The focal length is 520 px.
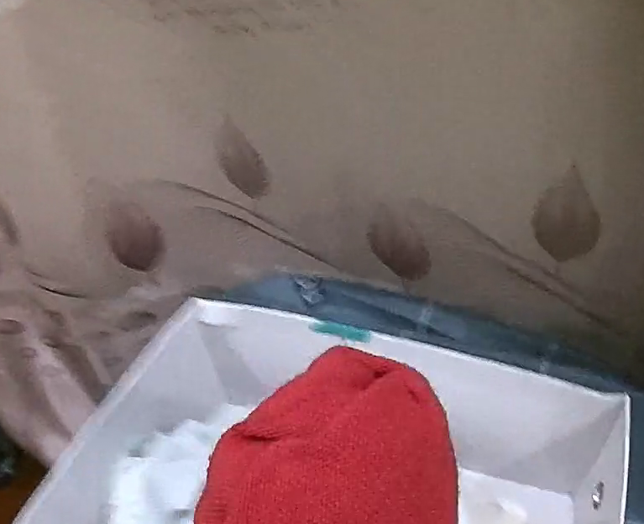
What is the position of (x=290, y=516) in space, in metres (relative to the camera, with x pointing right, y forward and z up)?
(-0.005, 0.074, -0.040)

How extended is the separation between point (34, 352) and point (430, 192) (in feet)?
1.891

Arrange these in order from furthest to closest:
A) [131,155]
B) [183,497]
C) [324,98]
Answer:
[131,155] > [324,98] > [183,497]

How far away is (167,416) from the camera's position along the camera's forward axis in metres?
0.333

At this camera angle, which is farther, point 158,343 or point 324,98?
point 324,98

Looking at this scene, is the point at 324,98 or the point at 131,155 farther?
the point at 131,155

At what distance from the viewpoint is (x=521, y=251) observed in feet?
1.320

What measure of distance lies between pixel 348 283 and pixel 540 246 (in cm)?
21.3

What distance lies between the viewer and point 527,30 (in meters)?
0.284

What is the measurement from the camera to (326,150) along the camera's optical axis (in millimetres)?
434

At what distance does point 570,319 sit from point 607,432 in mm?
169

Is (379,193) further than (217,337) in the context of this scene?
Yes

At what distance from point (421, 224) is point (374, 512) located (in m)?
0.383

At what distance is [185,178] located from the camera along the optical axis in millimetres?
513

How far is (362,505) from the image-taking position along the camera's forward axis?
0.249 ft

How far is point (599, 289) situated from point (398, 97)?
0.222 metres

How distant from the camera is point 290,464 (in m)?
0.081

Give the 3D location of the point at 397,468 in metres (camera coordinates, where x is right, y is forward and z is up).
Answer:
(0.013, 0.081, -0.034)

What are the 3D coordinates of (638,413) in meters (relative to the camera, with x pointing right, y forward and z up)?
(0.269, 0.366, -0.115)

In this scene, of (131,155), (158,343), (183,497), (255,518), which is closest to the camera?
(255,518)

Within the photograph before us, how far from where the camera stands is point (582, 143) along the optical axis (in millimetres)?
314

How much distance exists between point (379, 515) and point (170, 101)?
1.477 ft

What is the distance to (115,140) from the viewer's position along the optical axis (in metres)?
0.486
